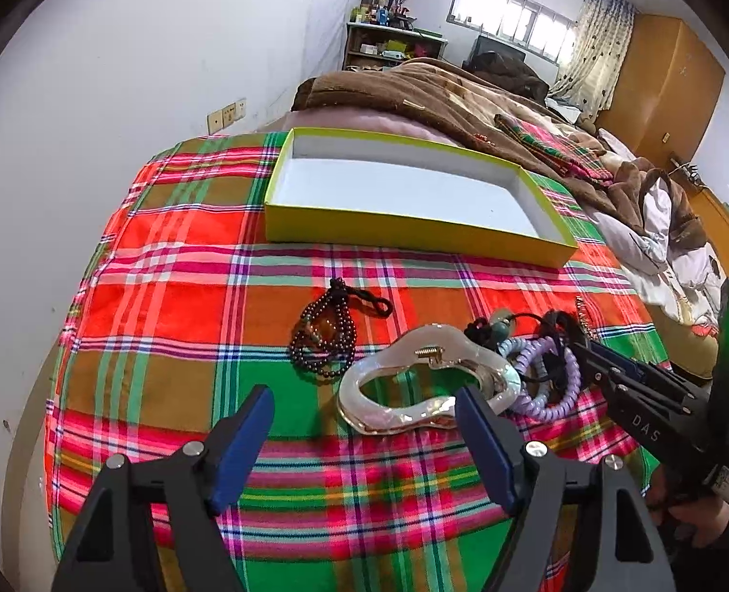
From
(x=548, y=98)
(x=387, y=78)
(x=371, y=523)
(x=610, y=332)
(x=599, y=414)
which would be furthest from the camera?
(x=548, y=98)

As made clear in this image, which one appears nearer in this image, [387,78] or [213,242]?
[213,242]

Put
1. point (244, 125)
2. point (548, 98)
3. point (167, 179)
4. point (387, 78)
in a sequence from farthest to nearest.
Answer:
point (548, 98) > point (244, 125) > point (387, 78) > point (167, 179)

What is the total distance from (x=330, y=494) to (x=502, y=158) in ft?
1.92

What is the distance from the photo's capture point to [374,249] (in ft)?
0.72

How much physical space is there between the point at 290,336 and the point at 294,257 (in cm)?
6.1

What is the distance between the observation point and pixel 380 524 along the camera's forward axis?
0.11 m

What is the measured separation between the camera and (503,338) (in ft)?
0.57

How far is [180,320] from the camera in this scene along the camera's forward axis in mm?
157

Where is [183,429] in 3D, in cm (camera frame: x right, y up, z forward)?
(-9.4, -6.8, 12.1)

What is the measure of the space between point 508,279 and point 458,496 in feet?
0.57

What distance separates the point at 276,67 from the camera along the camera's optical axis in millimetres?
1098

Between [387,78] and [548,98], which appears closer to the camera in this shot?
[387,78]

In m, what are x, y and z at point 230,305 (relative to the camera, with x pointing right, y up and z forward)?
(-0.083, -0.005, 0.171)

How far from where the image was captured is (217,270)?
0.603 ft

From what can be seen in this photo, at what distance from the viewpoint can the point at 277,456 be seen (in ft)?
0.41

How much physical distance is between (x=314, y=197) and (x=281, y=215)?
6.9 centimetres

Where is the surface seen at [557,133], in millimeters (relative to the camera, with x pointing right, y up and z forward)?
(894, 772, 1008)

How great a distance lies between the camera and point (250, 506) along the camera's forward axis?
4.23 inches

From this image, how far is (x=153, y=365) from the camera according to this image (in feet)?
0.44

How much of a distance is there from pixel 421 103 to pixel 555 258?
423 millimetres

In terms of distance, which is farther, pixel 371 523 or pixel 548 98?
pixel 548 98

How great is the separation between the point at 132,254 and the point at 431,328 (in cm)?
22.4
